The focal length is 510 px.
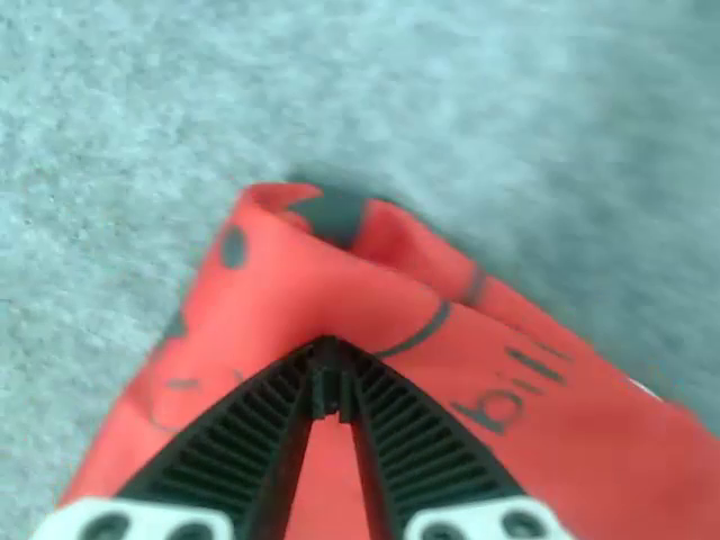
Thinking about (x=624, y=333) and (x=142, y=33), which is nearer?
(x=142, y=33)

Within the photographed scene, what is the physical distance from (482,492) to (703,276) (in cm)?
10.9

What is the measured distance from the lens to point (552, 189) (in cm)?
14.0

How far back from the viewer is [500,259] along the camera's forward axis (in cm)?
14.3

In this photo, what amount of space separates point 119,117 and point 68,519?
0.096m

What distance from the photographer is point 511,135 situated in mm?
136

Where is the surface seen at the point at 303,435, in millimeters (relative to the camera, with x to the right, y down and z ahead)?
(-15, 36, 111)

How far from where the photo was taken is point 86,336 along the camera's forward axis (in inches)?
5.54

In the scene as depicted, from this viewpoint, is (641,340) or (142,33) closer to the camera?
(142,33)

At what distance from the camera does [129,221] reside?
0.134 metres

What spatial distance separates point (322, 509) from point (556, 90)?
0.432ft

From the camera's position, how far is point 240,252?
12.5 cm

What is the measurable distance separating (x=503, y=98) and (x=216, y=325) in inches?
3.74

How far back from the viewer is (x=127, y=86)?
127 millimetres

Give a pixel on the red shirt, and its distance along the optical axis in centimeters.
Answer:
(282, 326), 12.9 centimeters

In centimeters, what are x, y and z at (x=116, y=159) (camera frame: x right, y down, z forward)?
(-6.5, -2.9, 13.0)

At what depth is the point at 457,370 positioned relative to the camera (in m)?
0.137
